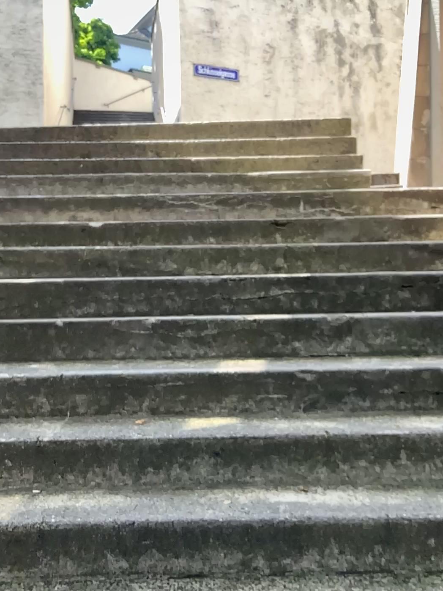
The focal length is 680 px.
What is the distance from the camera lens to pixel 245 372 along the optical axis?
247 centimetres

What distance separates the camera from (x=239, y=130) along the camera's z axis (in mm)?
4923

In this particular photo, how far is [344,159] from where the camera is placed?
4.56 m

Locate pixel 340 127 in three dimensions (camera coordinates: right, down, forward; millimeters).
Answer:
(839, -1173, 4857)

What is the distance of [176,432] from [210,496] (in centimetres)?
29

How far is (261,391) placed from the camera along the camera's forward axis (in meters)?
2.36

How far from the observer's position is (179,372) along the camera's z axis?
97.2 inches

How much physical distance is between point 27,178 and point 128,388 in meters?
2.29

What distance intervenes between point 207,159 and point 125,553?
125 inches

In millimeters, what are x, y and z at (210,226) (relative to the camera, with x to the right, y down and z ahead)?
(-54, -356, 3552)

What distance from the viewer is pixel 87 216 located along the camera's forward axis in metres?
3.69

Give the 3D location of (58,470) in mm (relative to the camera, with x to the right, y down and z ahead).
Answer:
(-490, 526, 2029)

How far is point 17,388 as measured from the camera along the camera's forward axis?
2.41m

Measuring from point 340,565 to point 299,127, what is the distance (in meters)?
3.71

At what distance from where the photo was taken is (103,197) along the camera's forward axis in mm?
3930

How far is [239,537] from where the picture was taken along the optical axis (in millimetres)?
1741

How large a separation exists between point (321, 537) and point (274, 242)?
6.03 ft

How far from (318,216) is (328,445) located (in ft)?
5.91
